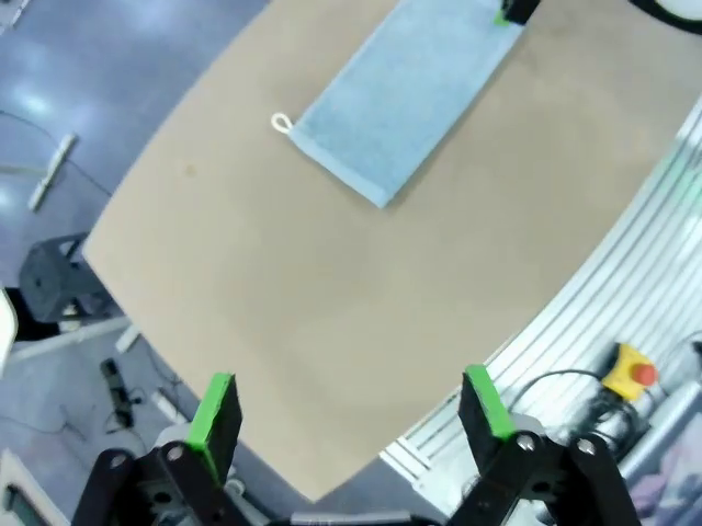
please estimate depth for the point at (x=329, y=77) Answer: 513 millimetres
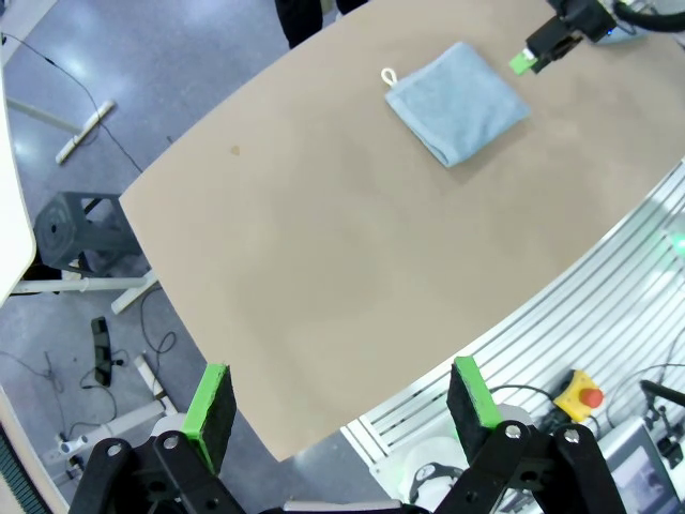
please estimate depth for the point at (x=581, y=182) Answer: 556 millimetres
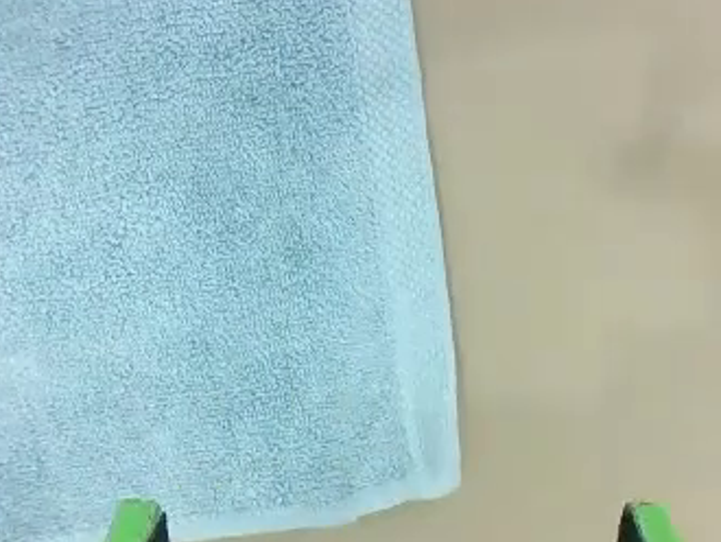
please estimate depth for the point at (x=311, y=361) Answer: 222 millimetres
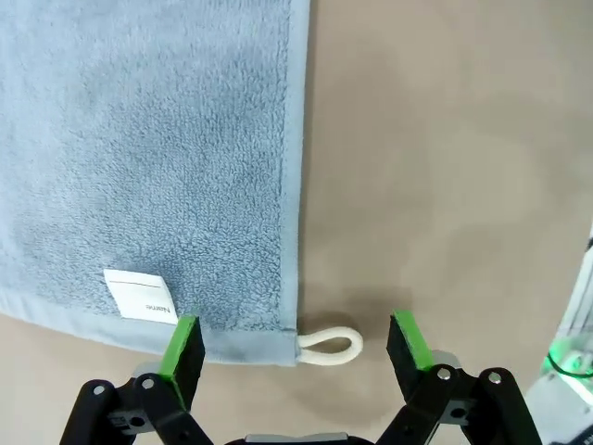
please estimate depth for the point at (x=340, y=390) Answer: 165 millimetres
